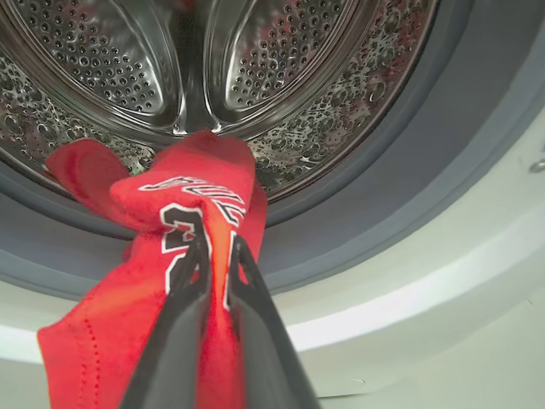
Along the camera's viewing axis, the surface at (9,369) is 18.4 cm out.
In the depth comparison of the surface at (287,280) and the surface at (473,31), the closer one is the surface at (473,31).
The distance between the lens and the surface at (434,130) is 15.3 cm.
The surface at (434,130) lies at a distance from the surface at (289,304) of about 13.9 cm.
